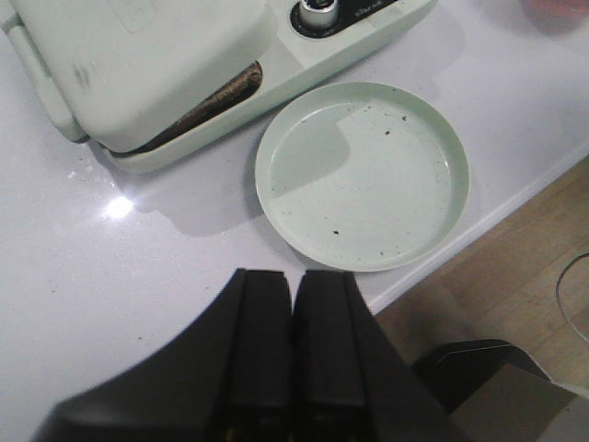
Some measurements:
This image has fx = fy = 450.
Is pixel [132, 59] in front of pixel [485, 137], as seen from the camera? Yes
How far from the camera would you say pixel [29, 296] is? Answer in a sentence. The distance from the camera to pixel [29, 296] is 37.3 centimeters.
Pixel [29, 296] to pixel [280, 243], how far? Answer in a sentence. Taking depth into account, pixel [29, 296] and pixel [280, 243] are 20.9 centimeters apart.
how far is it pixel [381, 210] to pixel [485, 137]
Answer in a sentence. The vector from pixel [381, 210] to pixel [485, 137] has a length of 12.6 centimeters.
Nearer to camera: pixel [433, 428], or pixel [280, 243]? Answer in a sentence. When pixel [433, 428] and pixel [280, 243] are compared by distance to the camera, the closer is pixel [433, 428].
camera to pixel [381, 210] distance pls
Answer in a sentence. The distance between the camera and pixel [381, 210] comes out to 39.2 centimeters.
